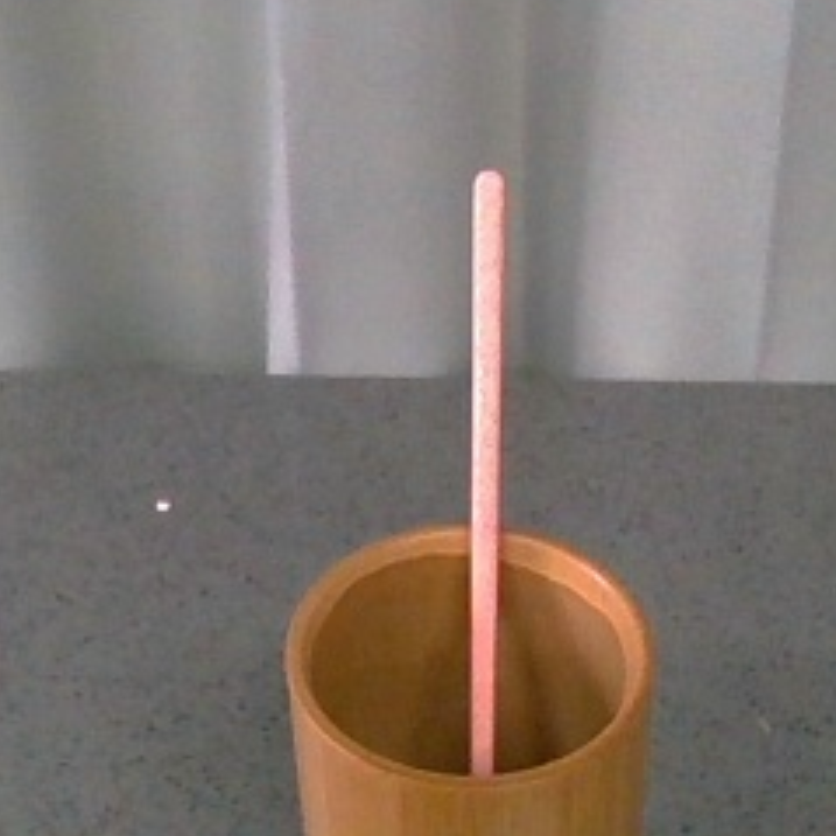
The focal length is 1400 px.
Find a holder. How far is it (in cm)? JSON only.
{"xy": [473, 830], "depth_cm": 28.7}
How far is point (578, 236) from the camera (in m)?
0.635
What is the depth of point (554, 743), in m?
0.359
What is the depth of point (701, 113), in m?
0.577
